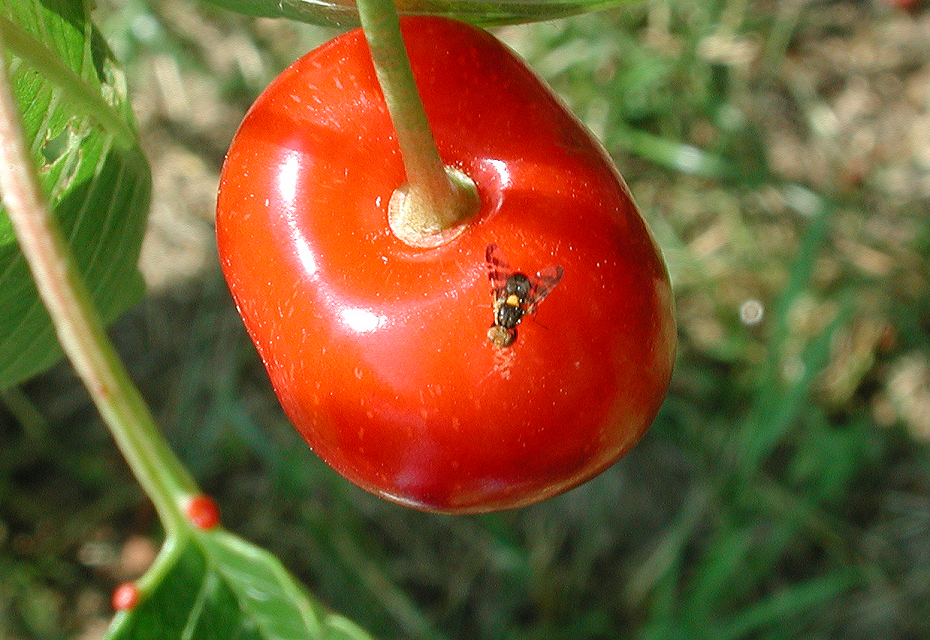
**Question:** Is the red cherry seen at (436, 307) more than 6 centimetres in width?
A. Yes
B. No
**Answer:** B

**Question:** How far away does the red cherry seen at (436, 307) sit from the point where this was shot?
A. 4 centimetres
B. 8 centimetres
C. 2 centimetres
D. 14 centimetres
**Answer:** B

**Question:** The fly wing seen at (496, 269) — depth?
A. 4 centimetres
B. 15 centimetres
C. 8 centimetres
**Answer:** C

